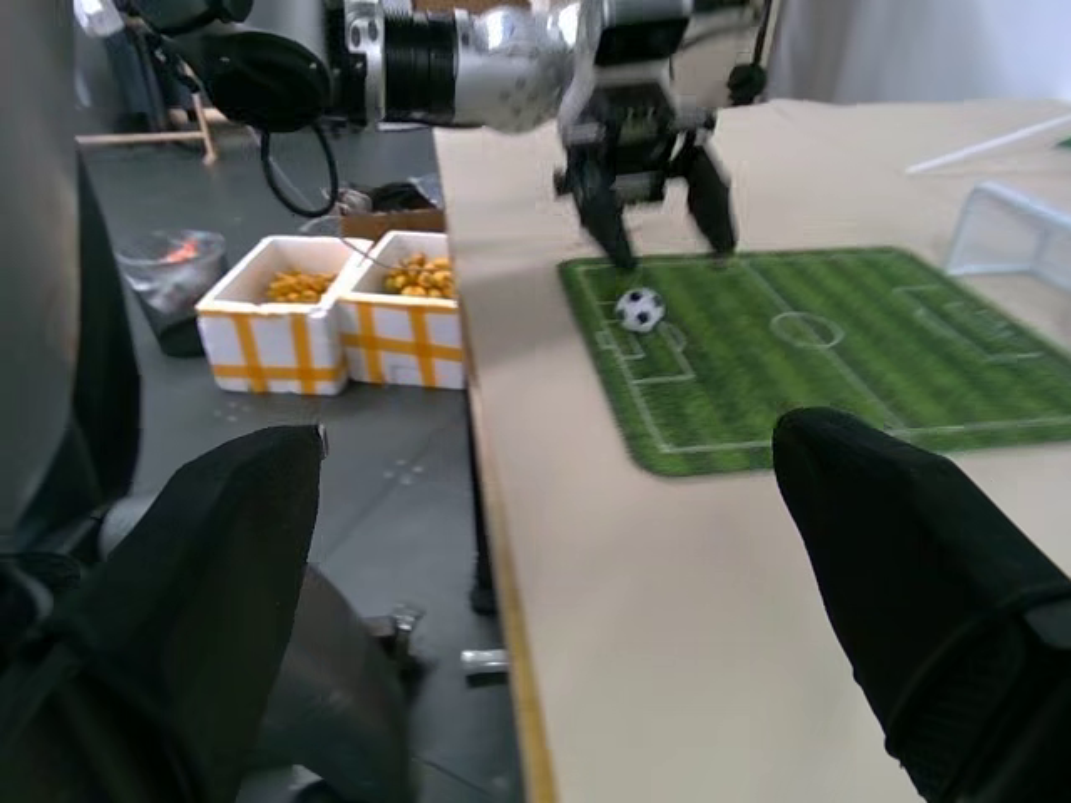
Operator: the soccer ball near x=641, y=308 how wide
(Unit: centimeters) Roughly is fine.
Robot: Around 2 cm, I'd say.
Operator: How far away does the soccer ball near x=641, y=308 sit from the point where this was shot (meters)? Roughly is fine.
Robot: 0.32 m from the camera.
